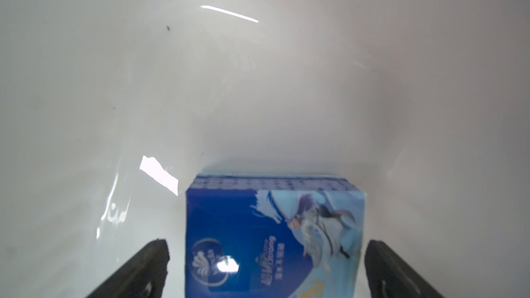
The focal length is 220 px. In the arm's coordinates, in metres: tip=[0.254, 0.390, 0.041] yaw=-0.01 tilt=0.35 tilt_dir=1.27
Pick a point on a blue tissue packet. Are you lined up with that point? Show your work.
Blue tissue packet: at (274, 238)
Going straight down, the gripper lands at: (269, 253)
Offset right in the picture ≈ 0.002 m
Offset up in the picture ≈ 0.008 m
Picture right, in the arm's axes = (cos(yaw), sin(yaw)) = (cos(-0.01), sin(-0.01)) = (1.000, -0.010)
Picture up, in the arm's axes = (-sin(yaw), cos(yaw)) = (0.010, 1.000)
Move = offset right · picture right + offset up · picture up = 0.002 · (1.000, -0.010) + 0.008 · (0.010, 1.000) = (0.002, 0.008) m
Goal = tip + move = (0.254, 0.390) + (0.002, 0.008) = (0.256, 0.398) m
Length of the move = √(0.002² + 0.008²) = 0.008 m
Lined up (within 0.02 m)? 0.008 < 0.02, so yes
